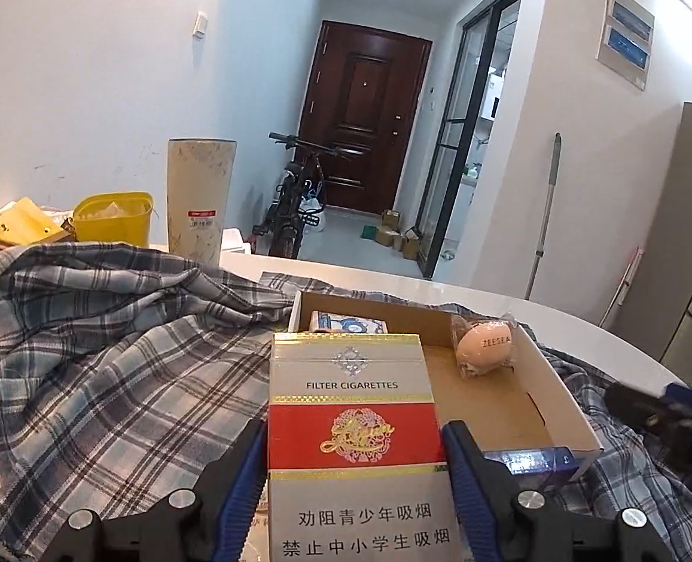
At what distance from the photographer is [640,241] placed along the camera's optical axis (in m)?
1.491

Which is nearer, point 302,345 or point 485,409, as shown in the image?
point 302,345

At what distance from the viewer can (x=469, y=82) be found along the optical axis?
7.715 feet

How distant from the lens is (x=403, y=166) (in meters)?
4.026

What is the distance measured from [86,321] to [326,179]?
4.032 metres

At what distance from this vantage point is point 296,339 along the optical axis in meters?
0.127

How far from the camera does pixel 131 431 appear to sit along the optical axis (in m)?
0.203

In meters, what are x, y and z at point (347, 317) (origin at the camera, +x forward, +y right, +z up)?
(0.341, 0.002, -0.034)

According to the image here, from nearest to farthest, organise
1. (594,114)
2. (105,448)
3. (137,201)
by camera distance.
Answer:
1. (105,448)
2. (137,201)
3. (594,114)

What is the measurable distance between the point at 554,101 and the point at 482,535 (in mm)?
1723

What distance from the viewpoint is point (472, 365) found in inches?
12.98

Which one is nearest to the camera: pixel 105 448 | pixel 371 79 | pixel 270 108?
pixel 105 448

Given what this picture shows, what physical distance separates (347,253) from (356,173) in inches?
61.78

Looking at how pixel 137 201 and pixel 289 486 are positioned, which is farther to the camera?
pixel 137 201

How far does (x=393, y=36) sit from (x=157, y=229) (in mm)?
3629

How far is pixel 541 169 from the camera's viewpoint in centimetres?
139.8

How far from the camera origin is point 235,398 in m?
0.257

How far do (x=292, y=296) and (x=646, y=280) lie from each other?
1935 millimetres

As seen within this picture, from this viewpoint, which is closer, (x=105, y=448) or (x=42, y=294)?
(x=105, y=448)

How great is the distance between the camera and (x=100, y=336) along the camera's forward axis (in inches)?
10.20

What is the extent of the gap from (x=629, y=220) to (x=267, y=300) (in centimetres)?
190.0

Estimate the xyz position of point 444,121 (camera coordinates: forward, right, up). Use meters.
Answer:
(2.908, 0.827, 1.407)

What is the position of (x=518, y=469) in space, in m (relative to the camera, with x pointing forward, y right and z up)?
(0.172, 0.099, -0.104)
